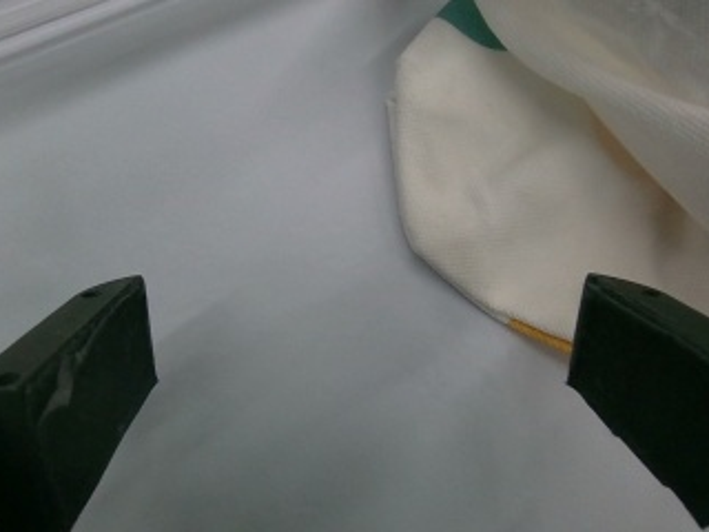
Q1. Work out whether point x=231, y=488 or point x=597, y=435 is the more distant one.
A. point x=597, y=435
B. point x=231, y=488
A1. A

Q2. Estimate the true distance between point x=672, y=442 and point x=597, y=435.
A. 0.15 m
B. 0.06 m
C. 0.04 m
D. 0.10 m
A2. B

Q3. Which of point x=672, y=442 and point x=555, y=437 is at the greater distance from the camera?
A. point x=555, y=437
B. point x=672, y=442
A3. A

Q4. Tell me if point x=96, y=96 is beyond 0.08 m from the camera.
A. No
B. Yes
A4. B

Q5. How far are point x=291, y=320 and point x=96, y=96 from each other?
A. 0.04 m
B. 0.06 m
C. 0.08 m
D. 0.12 m
A5. C

Q6. How far into the scene is point x=289, y=311, counting from the camera?
A. 0.04 m
B. 0.07 m
C. 0.12 m
D. 0.23 m
A6. C

Q7. What's the z-distance of point x=291, y=320 from the camera?
A. 0.06 m
B. 0.12 m
A7. B

